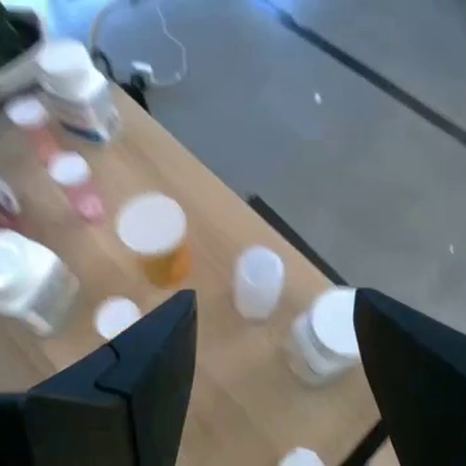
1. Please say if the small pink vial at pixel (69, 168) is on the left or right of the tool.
Should be left.
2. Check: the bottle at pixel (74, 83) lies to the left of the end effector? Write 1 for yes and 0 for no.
1
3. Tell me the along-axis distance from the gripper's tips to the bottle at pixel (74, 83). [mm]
260 mm.
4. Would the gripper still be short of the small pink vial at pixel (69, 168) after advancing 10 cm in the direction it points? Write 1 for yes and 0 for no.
1
